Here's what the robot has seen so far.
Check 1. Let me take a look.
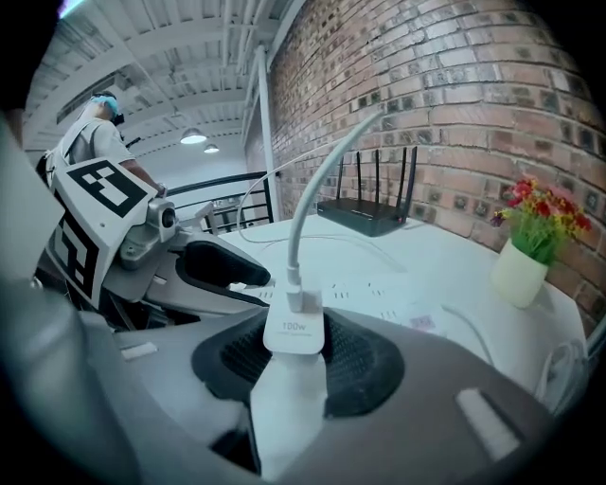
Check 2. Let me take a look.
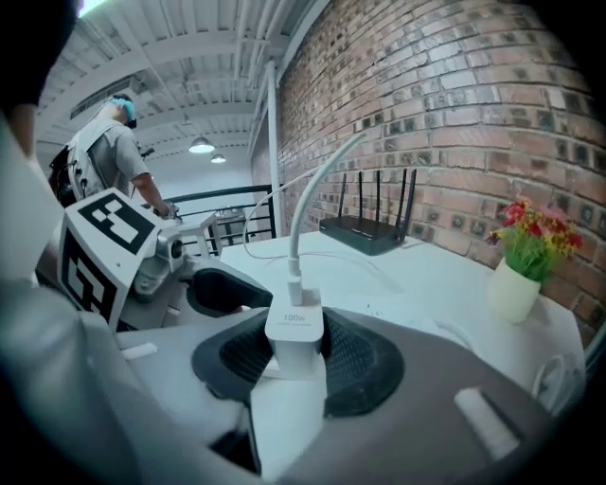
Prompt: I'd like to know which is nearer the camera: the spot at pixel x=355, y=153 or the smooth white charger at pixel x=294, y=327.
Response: smooth white charger at pixel x=294, y=327

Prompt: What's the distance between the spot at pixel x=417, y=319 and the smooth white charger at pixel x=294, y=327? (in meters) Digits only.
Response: 0.190

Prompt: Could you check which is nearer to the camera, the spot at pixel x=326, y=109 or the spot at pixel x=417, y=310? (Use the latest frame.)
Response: spot at pixel x=417, y=310

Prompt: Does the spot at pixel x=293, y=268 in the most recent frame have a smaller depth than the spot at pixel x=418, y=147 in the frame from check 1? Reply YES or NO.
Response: YES

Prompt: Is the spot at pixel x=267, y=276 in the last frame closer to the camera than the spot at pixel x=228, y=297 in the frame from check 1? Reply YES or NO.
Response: NO

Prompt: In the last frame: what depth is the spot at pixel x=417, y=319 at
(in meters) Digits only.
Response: 0.152

